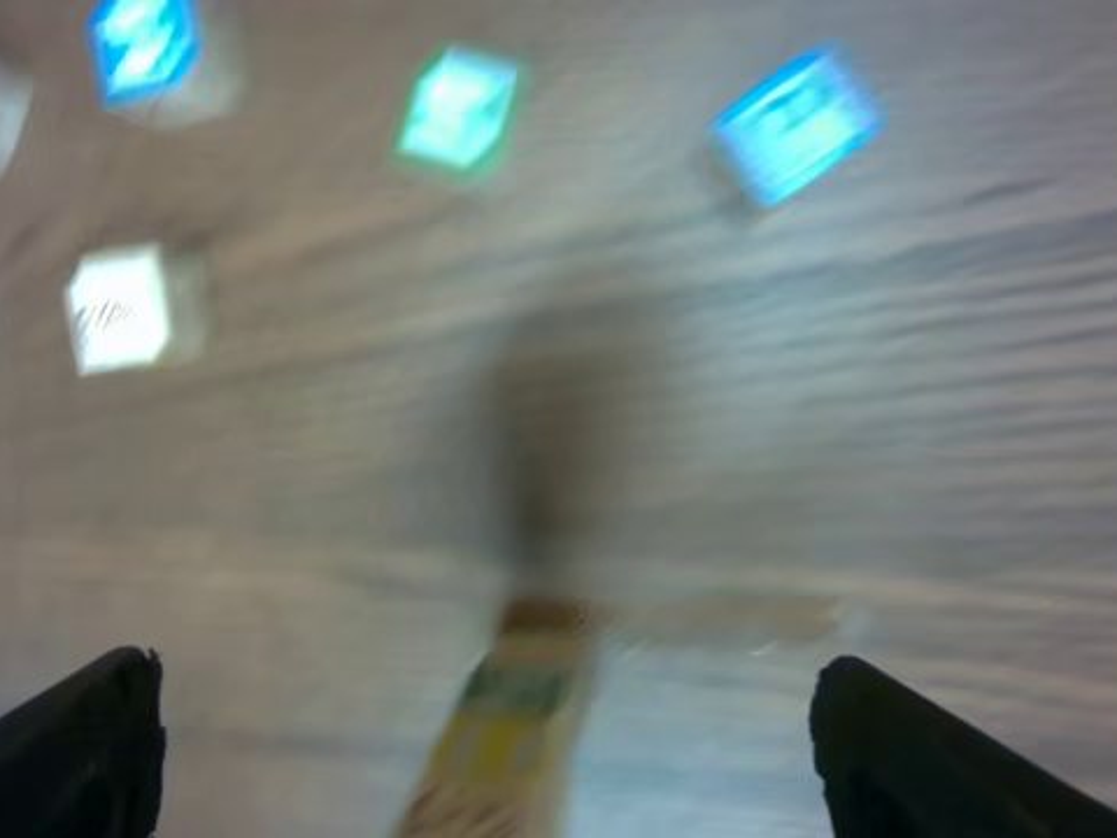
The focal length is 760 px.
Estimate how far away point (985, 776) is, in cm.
6.7
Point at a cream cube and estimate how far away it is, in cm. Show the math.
Pixel: (136, 292)
Edge pixels: (131, 248), (147, 366)
Size in the image = sqrt((147 - 131)**2 + (366 - 248)**2) = 119 px
True size ~ 3.8 cm
Distance from the camera = focal length * true size / size in the image = 760 * 3.8 / 119 = 24.3 cm
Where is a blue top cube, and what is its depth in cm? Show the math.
Pixel: (804, 119)
Edge pixels: (763, 82), (826, 168)
Size in the image = sqrt((826 - 763)**2 + (168 - 82)**2) = 107 px
True size ~ 2.9 cm
Distance from the camera = focal length * true size / size in the image = 760 * 2.9 / 107 = 20.6 cm
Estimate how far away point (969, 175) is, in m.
0.223
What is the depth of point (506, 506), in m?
0.259
